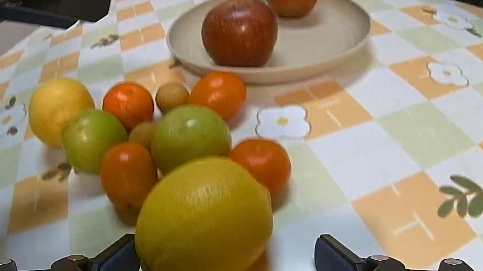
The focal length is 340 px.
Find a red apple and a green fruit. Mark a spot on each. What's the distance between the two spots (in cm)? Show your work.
Red apple: at (240, 27), depth: about 23.8 cm
Green fruit: at (189, 132), depth: about 18.5 cm
Difference across the image: about 8.9 cm
Depth difference = 23.8 - 18.5 = 5.3 cm
Total distance = sqrt(difference across the image^2 + depth difference^2) = sqrt(8.9^2 + 5.3^2) = 10.4 cm
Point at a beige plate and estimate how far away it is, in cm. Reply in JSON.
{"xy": [313, 44], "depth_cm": 29.6}
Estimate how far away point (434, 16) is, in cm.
32.7
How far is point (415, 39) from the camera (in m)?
0.291
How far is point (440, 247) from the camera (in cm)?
14.9
